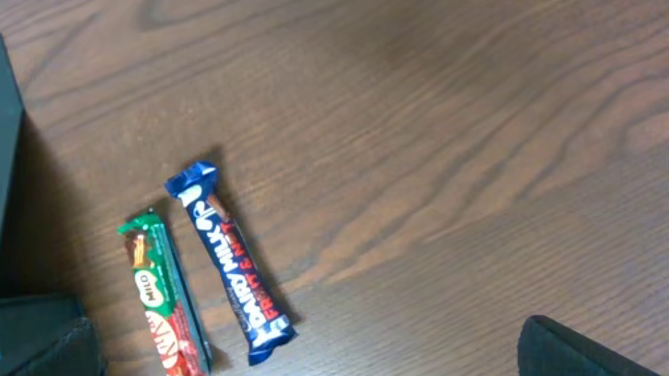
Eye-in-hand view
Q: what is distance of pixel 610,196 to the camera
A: 30.0 cm
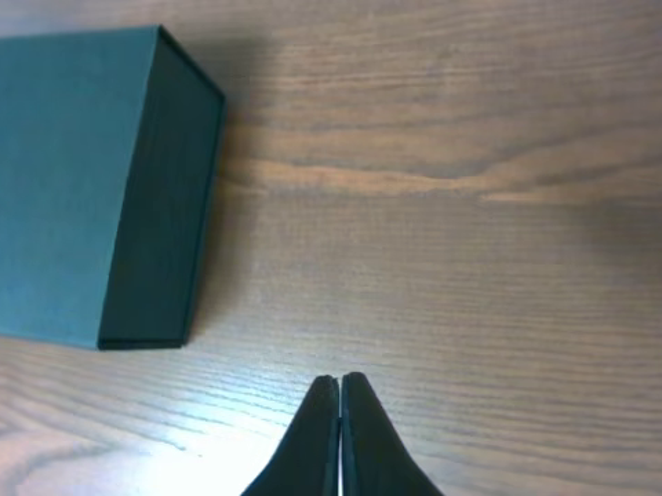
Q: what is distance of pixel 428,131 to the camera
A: 28.6 cm
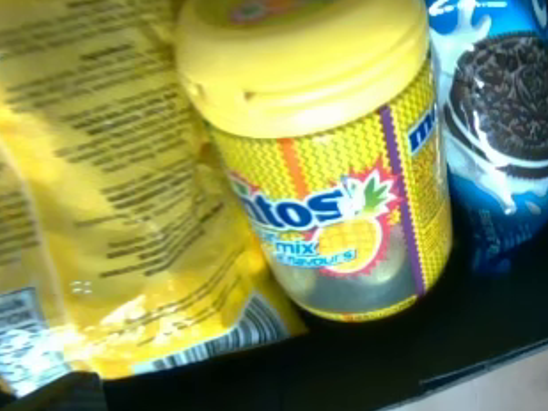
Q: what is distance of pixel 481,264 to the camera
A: 17.2 cm
